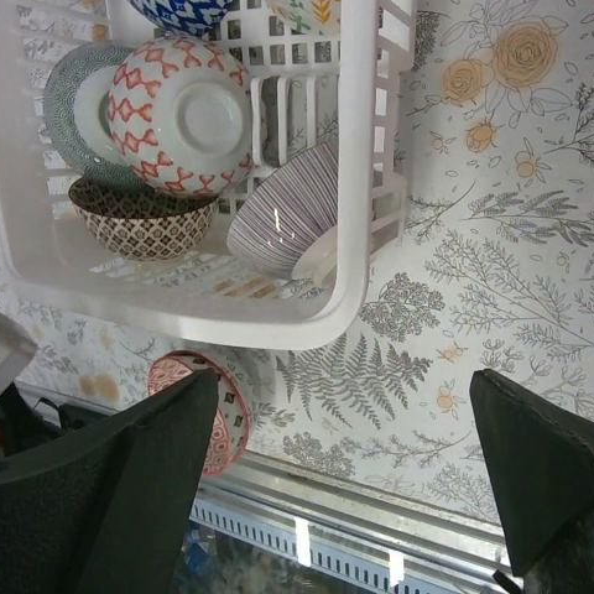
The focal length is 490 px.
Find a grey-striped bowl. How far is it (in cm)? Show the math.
Location: (290, 209)
Edge pixels: (262, 183), (323, 233)
Size in the image = √((323 − 262)² + (233 − 183)²) = 79 px
Physical size ≈ 4.5 cm
Distance from the camera = focal length × physical size ÷ size in the image = 490 × 4.5 ÷ 79 = 27.9 cm
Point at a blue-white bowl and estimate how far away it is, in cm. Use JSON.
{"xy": [197, 19], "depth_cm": 37.6}
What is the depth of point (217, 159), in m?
0.339
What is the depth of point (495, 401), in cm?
12.6
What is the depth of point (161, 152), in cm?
32.8
